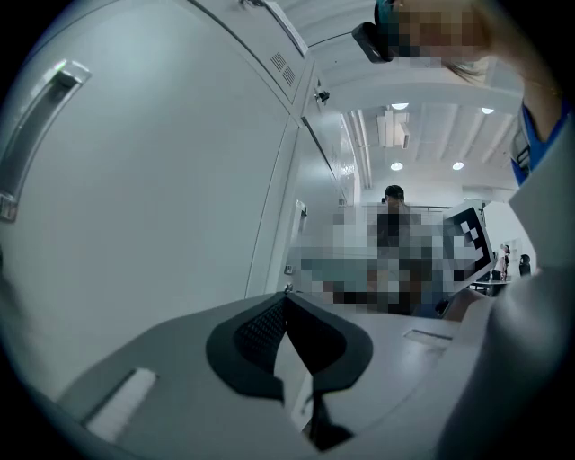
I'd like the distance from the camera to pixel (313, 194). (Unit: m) Roughly 0.271 m.
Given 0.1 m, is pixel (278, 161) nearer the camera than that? No.
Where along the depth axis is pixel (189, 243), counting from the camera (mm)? Roughly 92 mm.
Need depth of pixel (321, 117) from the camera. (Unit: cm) Roughly 30.5 cm.
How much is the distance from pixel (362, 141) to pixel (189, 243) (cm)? Roughly 549.9 cm.
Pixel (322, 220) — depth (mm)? Roughly 321 mm.
